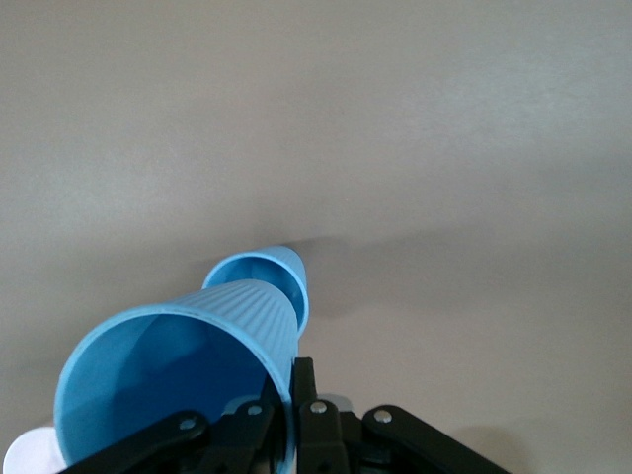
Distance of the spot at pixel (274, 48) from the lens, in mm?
About 357mm
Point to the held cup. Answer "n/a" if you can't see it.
(179, 384)
